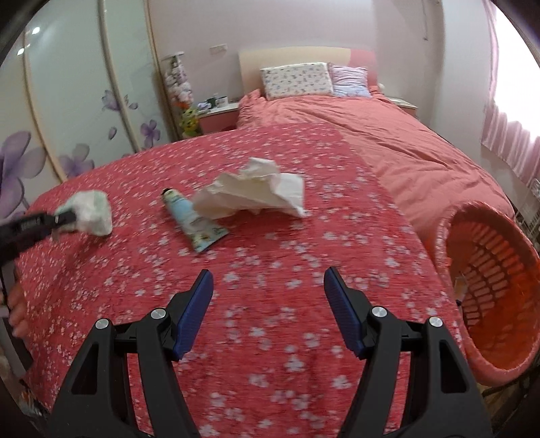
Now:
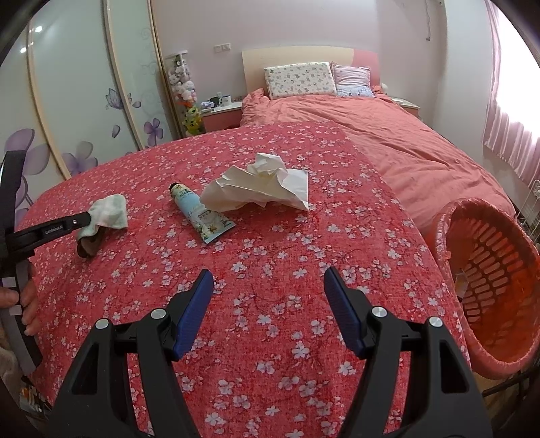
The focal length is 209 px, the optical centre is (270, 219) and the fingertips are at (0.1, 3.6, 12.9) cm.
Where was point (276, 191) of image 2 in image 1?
[269, 197]
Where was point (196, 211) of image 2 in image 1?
[188, 218]
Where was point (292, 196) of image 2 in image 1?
[285, 203]
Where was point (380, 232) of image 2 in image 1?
[378, 239]
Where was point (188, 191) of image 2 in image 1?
[180, 197]
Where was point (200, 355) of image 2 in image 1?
[192, 368]
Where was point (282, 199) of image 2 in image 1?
[275, 206]
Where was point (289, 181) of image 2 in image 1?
[283, 186]
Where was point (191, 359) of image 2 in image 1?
[184, 371]
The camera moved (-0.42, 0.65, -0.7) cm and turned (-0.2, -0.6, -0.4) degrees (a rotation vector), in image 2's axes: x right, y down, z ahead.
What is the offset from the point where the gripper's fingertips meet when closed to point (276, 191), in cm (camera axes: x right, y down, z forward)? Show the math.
Same point in image 1: (269, 197)
Lens distortion: small
Without the rotation = (269, 197) rotated by (0.2, 0.6, 0.4) degrees = (271, 196)
Disparity in x = 271 - 276 = -5 px, too small to triangulate
Depth by eye ≈ 19.7 cm
Right of the camera = (x - centre x) × depth / focal length = (276 - 270) × 19.7 / 209 = 0.6 cm
Down from the camera = (y - centre y) × depth / focal length = (191 - 219) × 19.7 / 209 = -2.6 cm
From the fingertips = (right, down, depth) - fingertips = (0.6, -2.6, 19.7) - (0.1, 3.6, 12.9) = (0.5, -6.2, 6.8) cm
If I closed now, would that point be between the fingertips? no
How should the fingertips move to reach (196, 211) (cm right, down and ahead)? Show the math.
Same point in image 1: (188, 218)
Lens distortion: small
Without the rotation = (188, 218) rotated by (0.2, 0.6, 0.4) degrees = (191, 217)
Disparity in y = 217 - 211 = 6 px, too small to triangulate
Depth by eye ≈ 21.8 cm
Right of the camera ≈ -8.1 cm
Down from the camera ≈ -0.9 cm
From the fingertips = (right, down, depth) - fingertips = (-8.1, -0.9, 21.8) - (0.1, 3.6, 12.9) = (-8.2, -4.5, 8.9) cm
If I closed now, would that point be between the fingertips? no
